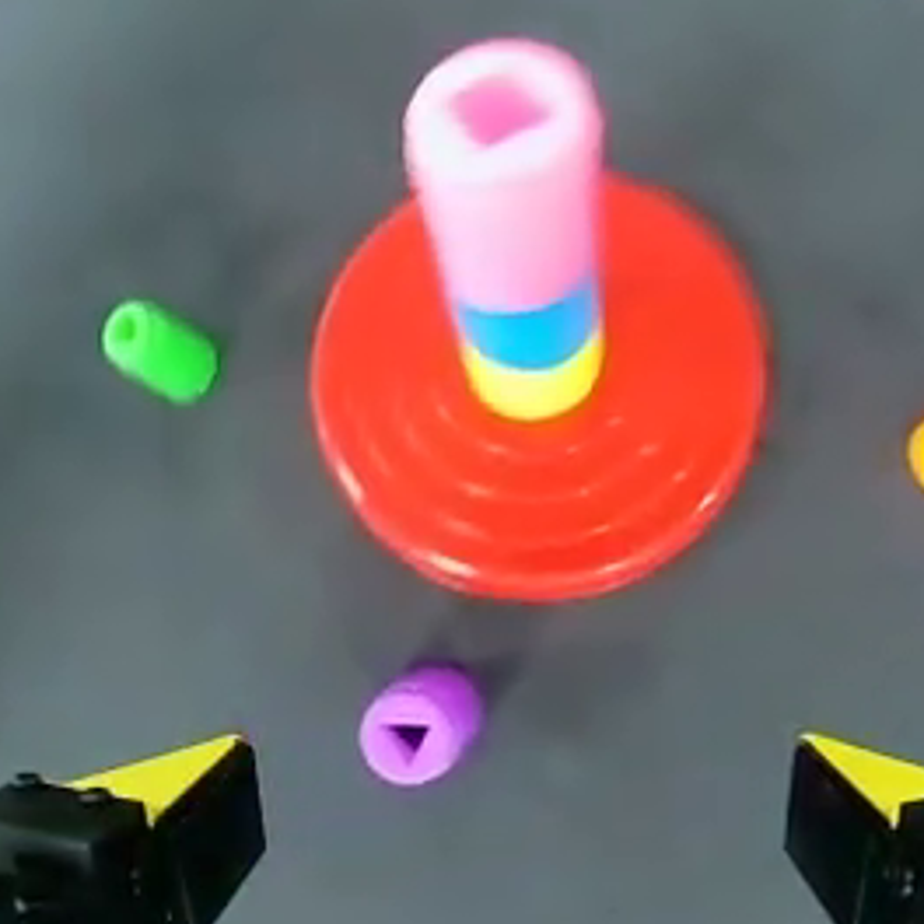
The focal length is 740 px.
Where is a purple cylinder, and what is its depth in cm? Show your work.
Pixel: (418, 733)
Edges: (385, 689), (456, 761)
Span in the image = sqrt((456 - 385)**2 + (761 - 689)**2) = 101 px
True span ~ 3.1 cm
Distance = focal length * true span / span in the image = 740 * 3.1 / 101 = 22.7 cm
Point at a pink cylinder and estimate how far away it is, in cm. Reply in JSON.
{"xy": [502, 127], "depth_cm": 13.0}
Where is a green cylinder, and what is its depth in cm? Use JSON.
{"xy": [152, 348], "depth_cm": 24.4}
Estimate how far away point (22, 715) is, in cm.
27.2
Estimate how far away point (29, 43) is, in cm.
33.1
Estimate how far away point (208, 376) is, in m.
0.285
